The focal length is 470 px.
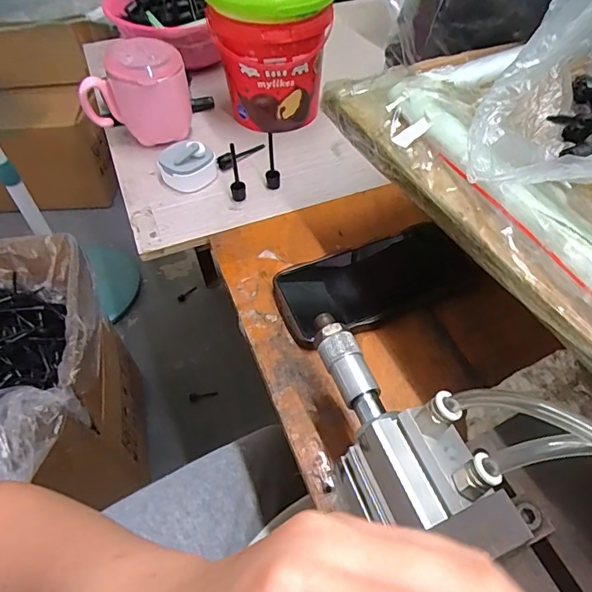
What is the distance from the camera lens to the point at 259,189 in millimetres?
492

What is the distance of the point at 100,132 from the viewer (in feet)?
4.525

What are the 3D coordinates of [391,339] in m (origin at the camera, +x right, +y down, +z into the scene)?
(0.076, 0.034, 0.373)

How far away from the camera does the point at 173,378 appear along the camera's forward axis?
1.155 m

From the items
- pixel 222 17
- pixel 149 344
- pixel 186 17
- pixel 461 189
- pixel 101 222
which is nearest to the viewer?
pixel 461 189

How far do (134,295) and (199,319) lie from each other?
213 mm

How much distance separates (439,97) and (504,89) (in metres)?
0.097

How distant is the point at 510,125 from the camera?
0.880ft

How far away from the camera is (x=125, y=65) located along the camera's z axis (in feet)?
1.550

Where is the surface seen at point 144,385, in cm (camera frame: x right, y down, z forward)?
(-35.4, 21.1, 113.4)

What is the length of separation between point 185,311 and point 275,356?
3.298 ft

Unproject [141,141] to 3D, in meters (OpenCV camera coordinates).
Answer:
(-0.177, -0.178, 0.543)

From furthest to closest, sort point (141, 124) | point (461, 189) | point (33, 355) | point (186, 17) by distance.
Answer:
1. point (33, 355)
2. point (186, 17)
3. point (141, 124)
4. point (461, 189)

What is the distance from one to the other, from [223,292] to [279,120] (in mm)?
823

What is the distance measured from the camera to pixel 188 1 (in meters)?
0.606

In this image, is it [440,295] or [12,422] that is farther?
[12,422]

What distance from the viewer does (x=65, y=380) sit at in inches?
26.41

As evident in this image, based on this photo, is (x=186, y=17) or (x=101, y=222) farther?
(x=101, y=222)

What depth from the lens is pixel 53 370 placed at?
814mm

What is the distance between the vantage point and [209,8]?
470 millimetres

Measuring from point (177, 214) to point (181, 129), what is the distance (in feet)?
0.367

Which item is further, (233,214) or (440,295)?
(233,214)

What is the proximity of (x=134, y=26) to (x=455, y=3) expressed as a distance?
0.404 meters
